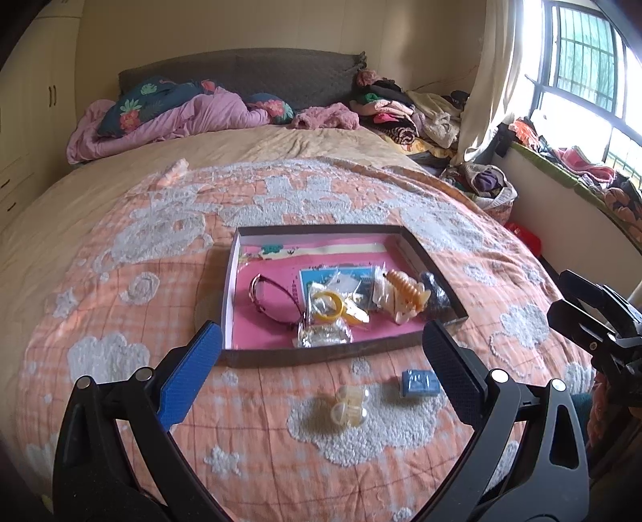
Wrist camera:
The quilt at pixel (120, 321) lies at roughly 9.9 inches from the camera.
The jewelry tray at pixel (321, 357) lies at roughly 9.8 inches from the camera.
Point (223, 76) lies at roughly 57.5 inches from the camera.
Point (383, 238) lies at roughly 17.7 inches from the camera.
Point (355, 144) lies at roughly 44.0 inches from the camera.
Point (127, 332) lies at roughly 9.6 inches from the camera.
